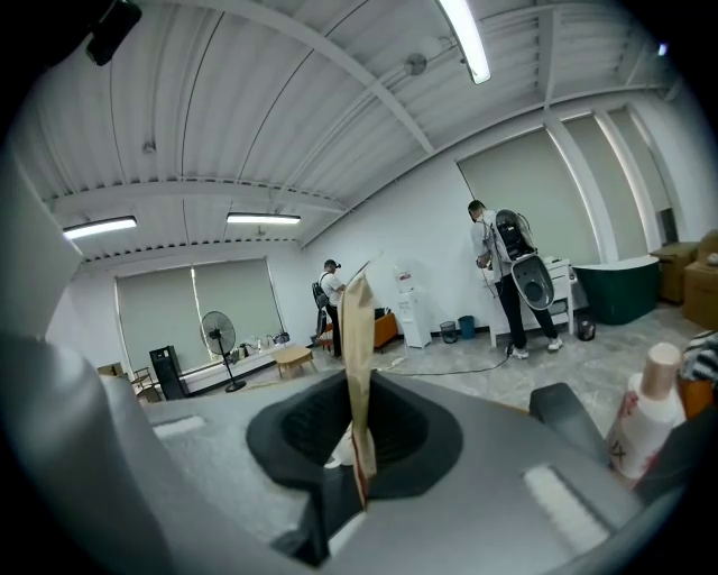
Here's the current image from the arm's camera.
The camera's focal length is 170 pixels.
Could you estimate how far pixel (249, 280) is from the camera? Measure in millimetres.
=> Somewhere near 3740 mm.
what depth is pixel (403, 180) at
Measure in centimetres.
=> It's roughly 263.9 cm from the lens.
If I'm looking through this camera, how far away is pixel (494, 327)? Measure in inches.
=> About 66.1 in.
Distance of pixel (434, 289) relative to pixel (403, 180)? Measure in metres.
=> I'd say 1.963 m.
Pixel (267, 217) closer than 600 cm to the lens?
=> yes
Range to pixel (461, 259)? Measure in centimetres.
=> Looks like 230.7 cm.
